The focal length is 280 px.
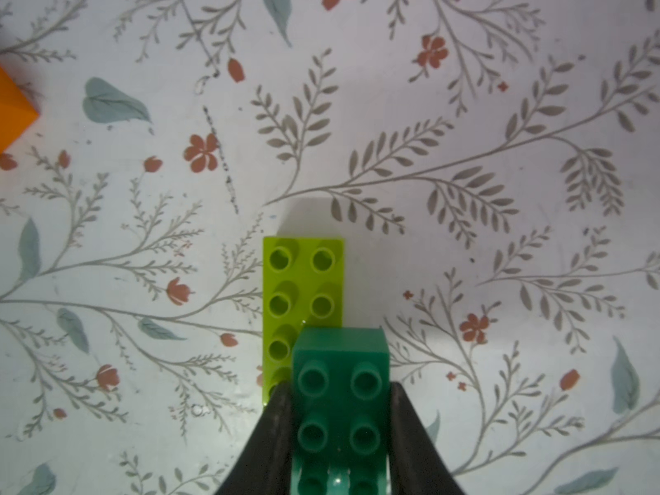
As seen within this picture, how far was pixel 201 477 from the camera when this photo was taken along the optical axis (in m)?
0.139

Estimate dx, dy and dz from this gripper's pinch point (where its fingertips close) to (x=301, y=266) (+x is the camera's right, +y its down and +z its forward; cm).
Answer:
(-1.5, -4.2, 1.1)

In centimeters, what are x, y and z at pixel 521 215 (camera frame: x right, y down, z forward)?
(8.5, -1.3, 11.9)

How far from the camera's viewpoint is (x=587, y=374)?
0.400 feet

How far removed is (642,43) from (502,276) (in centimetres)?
10.8

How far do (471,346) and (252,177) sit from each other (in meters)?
0.123

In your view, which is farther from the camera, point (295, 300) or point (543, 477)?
point (543, 477)

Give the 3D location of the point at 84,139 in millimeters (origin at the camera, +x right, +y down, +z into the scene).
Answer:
(-113, -46, 131)

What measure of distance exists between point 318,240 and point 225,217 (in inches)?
1.97

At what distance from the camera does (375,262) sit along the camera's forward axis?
0.125 meters

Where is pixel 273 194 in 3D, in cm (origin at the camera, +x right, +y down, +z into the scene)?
(-2.5, -2.3, 12.6)

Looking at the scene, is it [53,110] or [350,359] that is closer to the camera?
[350,359]

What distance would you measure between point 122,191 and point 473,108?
0.533ft

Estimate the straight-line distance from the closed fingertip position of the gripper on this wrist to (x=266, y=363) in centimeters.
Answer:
3.3

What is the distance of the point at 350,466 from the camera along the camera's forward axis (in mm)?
86

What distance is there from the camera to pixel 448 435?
0.423ft

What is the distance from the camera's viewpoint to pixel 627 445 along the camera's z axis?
4.84 inches

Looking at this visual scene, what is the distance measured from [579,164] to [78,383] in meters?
0.251

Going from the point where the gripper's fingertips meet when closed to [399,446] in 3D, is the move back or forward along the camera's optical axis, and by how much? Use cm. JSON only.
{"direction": "back", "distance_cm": 3.0}

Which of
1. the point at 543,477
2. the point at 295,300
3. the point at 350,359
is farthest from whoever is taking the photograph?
the point at 543,477

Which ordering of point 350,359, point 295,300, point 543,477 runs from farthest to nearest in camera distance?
point 543,477
point 295,300
point 350,359

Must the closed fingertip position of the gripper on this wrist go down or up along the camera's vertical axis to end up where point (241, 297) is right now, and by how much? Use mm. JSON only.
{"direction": "up", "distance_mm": 27}

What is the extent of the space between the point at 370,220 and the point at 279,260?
0.044 m

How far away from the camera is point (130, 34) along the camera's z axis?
126mm

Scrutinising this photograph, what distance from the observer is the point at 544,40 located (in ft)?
0.371

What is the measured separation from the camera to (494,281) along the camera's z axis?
12.2 centimetres

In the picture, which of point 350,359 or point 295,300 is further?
point 295,300
